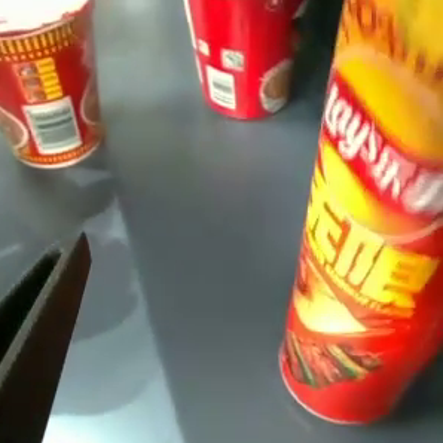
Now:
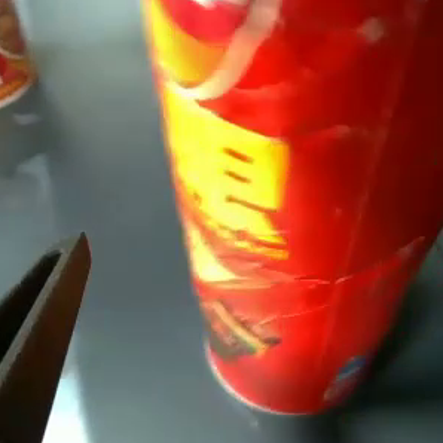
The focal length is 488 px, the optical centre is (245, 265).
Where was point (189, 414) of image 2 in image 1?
[264, 423]
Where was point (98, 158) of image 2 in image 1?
[167, 210]
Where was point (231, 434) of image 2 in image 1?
[298, 439]
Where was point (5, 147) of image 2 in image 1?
[85, 199]
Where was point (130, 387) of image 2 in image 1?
[215, 403]
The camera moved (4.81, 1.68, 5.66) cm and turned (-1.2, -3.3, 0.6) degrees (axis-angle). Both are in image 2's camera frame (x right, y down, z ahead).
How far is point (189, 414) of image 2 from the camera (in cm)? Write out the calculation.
Same point in image 1: (264, 423)
Lens distortion: small
Corrected for the turn = (264, 423) rotated by (1.2, 3.3, -0.6) degrees = (294, 412)
Shift in x = 294 - 189 = 105 px
Pixels from centre = 294 - 245 = 49 px
Depth = (focal length · move right - pixels from centre · move ahead) / shift = (488 · 4.81 - 49 · 5.66) / 105 = (2347.28 - 277.34) / 105 = 2069.94 / 105 = 19.7 cm
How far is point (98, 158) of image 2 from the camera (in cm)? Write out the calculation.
Same point in image 1: (167, 210)
Lens distortion: small
Corrected for the turn = (167, 210) rotated by (1.2, 3.3, -0.6) degrees = (195, 201)
Shift in x = 195 - 98 = 97 px
Pixels from centre = 195 - 245 = -50 px
Depth = (focal length · move right - pixels from centre · move ahead) / shift = (488 · 4.81 - (-50) · 5.66) / 97 = (2347.28 - (-283)) / 97 = 2630.28 / 97 = 27.1 cm
